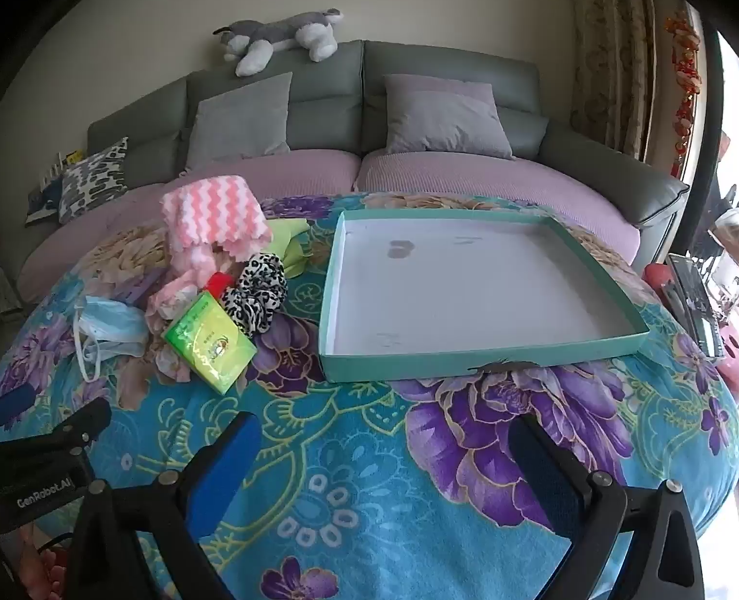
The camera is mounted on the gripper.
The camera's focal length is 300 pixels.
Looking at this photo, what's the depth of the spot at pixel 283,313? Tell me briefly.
The depth of the spot at pixel 283,313 is 26.6 centimetres.
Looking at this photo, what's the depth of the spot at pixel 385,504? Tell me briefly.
The depth of the spot at pixel 385,504 is 13.3 centimetres.
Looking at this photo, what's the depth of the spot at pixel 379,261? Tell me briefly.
The depth of the spot at pixel 379,261 is 31.9 centimetres.
